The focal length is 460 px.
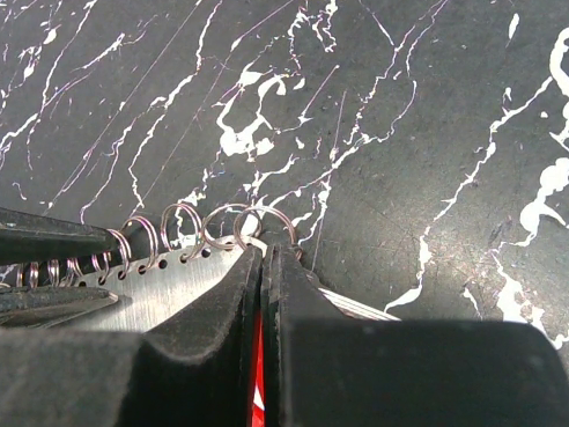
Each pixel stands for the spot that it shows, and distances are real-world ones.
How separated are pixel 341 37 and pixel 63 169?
146mm

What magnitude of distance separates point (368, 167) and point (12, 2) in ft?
0.761

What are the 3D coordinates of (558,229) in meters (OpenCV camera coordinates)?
(0.092, 0.005, 0.151)

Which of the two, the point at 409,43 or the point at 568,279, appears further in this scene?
the point at 409,43

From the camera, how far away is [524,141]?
0.525 feet

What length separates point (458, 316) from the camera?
0.156 meters

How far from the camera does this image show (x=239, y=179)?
19.1cm

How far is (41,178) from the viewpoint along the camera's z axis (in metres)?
0.225

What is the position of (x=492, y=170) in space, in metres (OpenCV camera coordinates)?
(0.075, -0.015, 0.161)

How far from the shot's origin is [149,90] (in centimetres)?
21.5

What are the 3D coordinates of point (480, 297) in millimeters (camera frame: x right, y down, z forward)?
(67, 29, 154)

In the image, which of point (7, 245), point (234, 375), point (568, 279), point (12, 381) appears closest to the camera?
point (12, 381)

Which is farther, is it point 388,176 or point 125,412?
point 388,176

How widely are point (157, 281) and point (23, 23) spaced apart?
176 millimetres

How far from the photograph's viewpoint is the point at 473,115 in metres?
0.167

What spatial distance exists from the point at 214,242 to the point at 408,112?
93 millimetres

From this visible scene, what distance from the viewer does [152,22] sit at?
0.224 metres

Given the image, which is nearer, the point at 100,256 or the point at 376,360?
the point at 376,360

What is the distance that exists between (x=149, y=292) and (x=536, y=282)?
0.146m

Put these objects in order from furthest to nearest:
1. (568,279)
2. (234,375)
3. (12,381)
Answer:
1. (568,279)
2. (234,375)
3. (12,381)

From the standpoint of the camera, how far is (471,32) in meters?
0.174

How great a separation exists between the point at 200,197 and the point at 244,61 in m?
0.064

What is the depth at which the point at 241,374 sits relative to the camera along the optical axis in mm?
90
